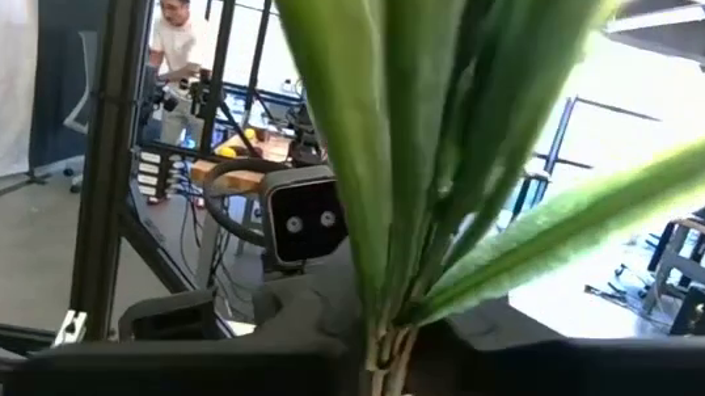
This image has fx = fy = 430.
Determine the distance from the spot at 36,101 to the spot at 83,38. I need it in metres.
0.57m.

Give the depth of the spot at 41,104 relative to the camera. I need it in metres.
2.99m.

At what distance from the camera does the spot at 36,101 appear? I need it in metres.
2.95m.

